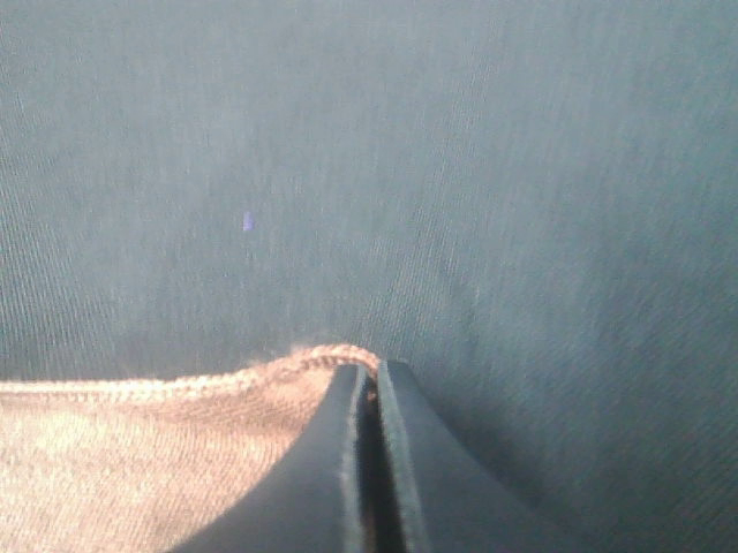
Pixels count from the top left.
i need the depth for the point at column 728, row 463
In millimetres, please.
about 151 millimetres
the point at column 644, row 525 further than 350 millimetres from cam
nope
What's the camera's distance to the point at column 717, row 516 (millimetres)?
about 144 millimetres
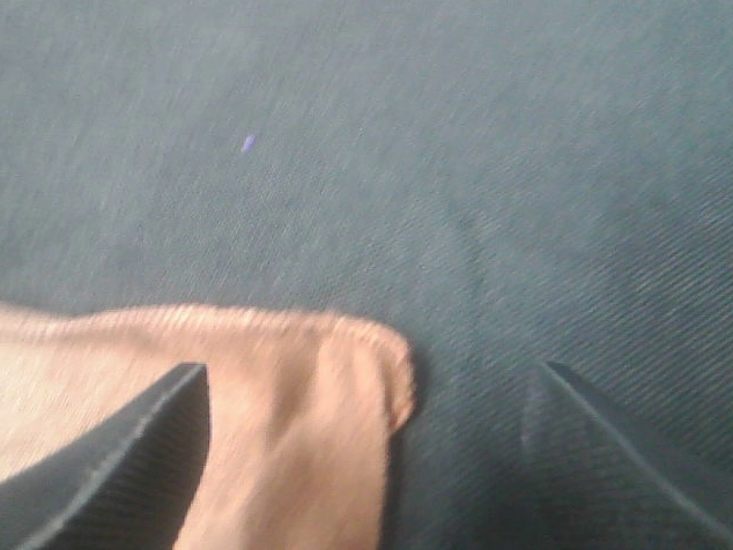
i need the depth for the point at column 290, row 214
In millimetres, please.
about 192 millimetres
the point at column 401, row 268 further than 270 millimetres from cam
nope
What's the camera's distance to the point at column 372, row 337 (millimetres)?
about 167 millimetres
